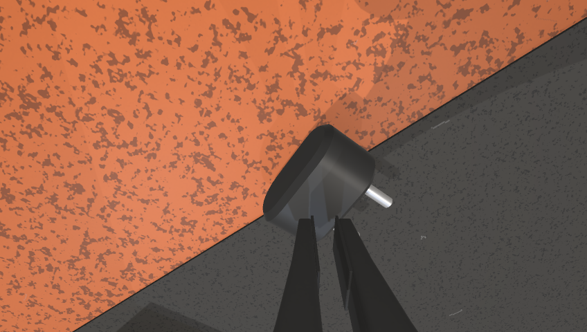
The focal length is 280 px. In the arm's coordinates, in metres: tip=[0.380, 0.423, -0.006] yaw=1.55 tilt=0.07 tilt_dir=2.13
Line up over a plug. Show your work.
Plug: at (322, 182)
Going straight down, the gripper lands at: (319, 219)
Error right in the image ≈ 0.000 m
Error up in the image ≈ 0.014 m
Image right, in the arm's axes = (cos(yaw), sin(yaw)) = (cos(1.55), sin(1.55)) = (0.021, 1.000)
Image up, in the arm's axes = (-sin(yaw), cos(yaw)) = (-1.000, 0.021)
Move = error right × image right + error up × image up = 0.000 × (0.021, 1.000) + 0.014 × (-1.000, 0.021) = (-0.014, 0.000) m
Target = tip + move = (0.380, 0.423) + (-0.014, 0.000) = (0.366, 0.423) m
Length of the move = √((-0.014)² + 0.000²) = 0.014 m
Already lined up (within 0.02 m)? 0.014 < 0.02, so yes
